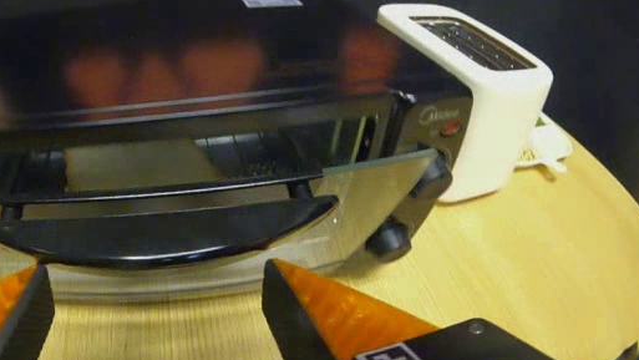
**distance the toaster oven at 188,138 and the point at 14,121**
Around 7.9 cm.

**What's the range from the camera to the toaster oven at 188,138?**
The depth is 16.7 cm.

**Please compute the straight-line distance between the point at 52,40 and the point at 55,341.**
About 25.2 cm, straight-line.

